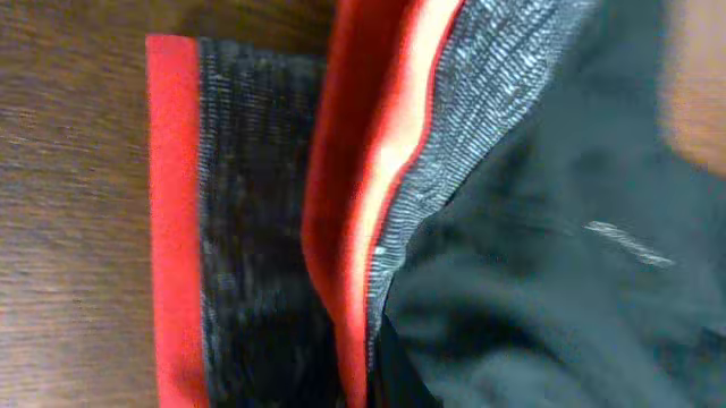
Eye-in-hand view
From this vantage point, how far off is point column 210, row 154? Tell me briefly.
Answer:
About 3.5 in.
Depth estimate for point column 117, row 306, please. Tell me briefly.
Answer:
Close to 3.7 in.
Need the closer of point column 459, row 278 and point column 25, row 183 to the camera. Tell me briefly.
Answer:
Point column 25, row 183.
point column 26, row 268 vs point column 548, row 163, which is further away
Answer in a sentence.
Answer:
Point column 548, row 163 is deeper.
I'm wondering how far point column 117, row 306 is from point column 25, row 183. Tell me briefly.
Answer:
approx 1.4 in
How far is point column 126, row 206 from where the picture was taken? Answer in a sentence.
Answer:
The depth is 3.5 in.
